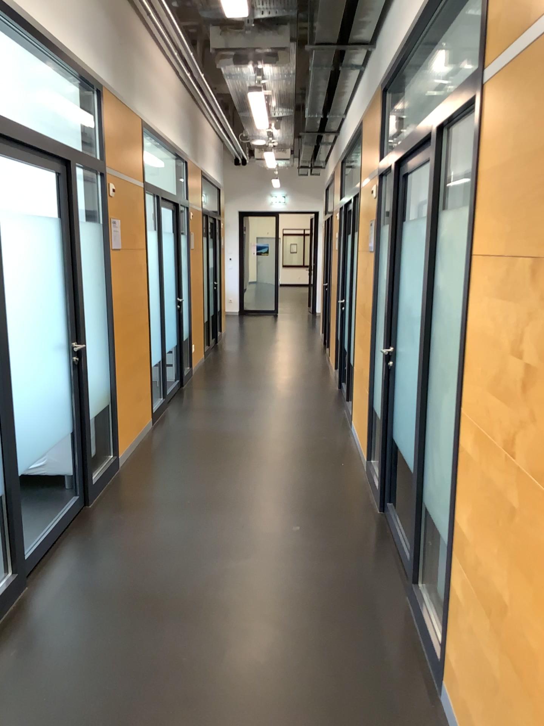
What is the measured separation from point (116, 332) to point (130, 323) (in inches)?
10.0

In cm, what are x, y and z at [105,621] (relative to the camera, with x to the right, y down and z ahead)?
(-71, 114, 257)

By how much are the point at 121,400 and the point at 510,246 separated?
338cm

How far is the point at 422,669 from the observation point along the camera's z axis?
7.50 feet

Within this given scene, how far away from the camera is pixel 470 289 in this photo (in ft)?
5.66

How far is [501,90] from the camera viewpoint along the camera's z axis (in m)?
1.53

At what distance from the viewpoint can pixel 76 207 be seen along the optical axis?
348 cm

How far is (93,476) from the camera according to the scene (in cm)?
403

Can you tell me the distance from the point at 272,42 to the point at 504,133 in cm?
344

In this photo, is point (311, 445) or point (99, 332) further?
point (311, 445)

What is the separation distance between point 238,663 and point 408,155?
2.25 meters

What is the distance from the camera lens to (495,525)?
1592 mm

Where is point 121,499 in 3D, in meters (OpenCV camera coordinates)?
(-0.95, 0.92, 3.83)

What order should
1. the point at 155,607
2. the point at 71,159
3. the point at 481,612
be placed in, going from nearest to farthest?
the point at 481,612 → the point at 155,607 → the point at 71,159

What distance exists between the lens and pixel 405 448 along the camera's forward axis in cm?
285

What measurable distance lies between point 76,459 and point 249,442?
1.68 meters

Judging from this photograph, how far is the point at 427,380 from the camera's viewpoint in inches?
93.0

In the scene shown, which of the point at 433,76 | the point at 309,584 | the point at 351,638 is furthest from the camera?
the point at 433,76

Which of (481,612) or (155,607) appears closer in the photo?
(481,612)

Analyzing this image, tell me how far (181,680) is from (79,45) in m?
3.40

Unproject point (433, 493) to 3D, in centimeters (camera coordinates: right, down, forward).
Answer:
(61, 52, 226)

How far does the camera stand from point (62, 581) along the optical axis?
2859mm
